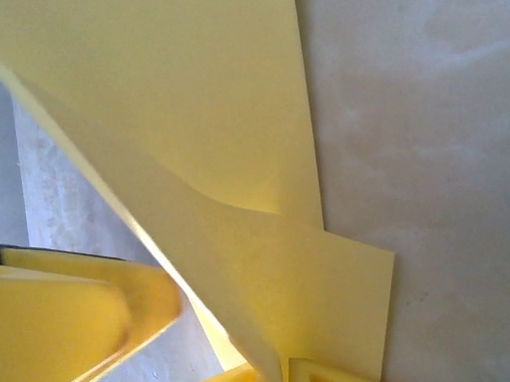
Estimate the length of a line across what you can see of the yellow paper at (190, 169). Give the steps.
Physical size ~ 4.8 cm
Edge pixels: (128, 224), (302, 73)
Apparent size = sqrt((302 - 128)**2 + (224 - 73)**2) = 230 px
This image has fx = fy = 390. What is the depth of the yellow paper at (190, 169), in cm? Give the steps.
Depth = focal length * physical size / apparent size = 390 * 4.8 / 230 = 8.1 cm
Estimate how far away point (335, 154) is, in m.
0.083
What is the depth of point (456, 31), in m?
0.061
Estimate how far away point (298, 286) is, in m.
0.083
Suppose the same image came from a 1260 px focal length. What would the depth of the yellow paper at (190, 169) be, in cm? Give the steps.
Depth = focal length * physical size / apparent size = 1260 * 4.8 / 230 = 26.3 cm
